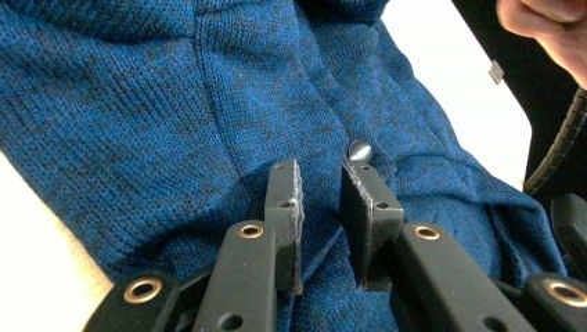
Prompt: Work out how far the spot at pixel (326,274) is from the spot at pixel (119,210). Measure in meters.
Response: Close to 0.060 meters.

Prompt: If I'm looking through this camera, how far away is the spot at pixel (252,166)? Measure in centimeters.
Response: 9.2 centimeters, roughly.

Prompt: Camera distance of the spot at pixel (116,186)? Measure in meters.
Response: 0.073 meters, roughly.

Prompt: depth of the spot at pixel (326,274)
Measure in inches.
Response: It's 3.7 inches away.

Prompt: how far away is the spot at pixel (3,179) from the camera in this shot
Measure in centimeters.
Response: Maybe 7.1 centimeters.

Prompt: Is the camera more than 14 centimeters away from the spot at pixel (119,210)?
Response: no

